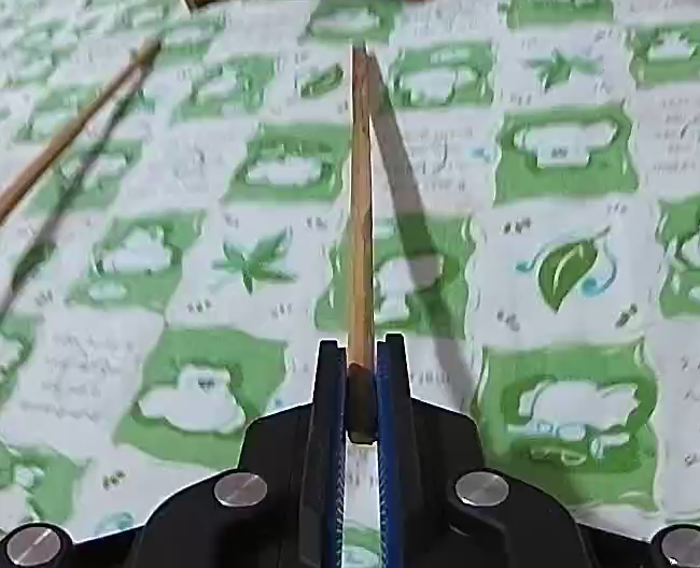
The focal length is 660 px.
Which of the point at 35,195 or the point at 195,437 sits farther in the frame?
the point at 35,195

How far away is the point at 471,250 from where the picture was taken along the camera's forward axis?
0.186 m

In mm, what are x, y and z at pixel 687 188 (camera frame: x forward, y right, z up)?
(176, 99, 26)

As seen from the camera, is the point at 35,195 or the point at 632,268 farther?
the point at 35,195

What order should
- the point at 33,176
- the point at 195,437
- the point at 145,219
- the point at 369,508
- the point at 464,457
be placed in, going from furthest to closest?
1. the point at 33,176
2. the point at 145,219
3. the point at 195,437
4. the point at 369,508
5. the point at 464,457

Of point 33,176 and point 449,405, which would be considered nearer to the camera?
point 449,405

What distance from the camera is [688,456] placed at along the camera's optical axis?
13.1 cm

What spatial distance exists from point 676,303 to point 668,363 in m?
0.018

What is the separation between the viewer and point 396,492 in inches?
3.40

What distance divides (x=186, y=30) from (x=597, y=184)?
0.230 metres

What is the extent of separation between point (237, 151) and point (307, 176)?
3.6cm

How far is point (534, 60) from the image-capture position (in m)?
0.231

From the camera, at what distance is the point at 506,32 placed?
0.811 ft

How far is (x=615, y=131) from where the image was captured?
196 mm

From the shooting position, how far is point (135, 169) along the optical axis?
253mm

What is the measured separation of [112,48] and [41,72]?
48mm

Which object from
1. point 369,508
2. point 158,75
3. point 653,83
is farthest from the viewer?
point 158,75

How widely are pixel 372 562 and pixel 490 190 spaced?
114 mm

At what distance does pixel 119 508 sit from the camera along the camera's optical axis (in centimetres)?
16.0

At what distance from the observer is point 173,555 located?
0.233ft

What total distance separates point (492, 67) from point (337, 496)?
7.61 inches

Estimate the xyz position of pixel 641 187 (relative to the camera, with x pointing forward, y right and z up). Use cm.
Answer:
(18.1, 8.6, 2.7)

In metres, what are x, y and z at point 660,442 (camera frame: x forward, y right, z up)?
(0.135, 0.069, -0.038)
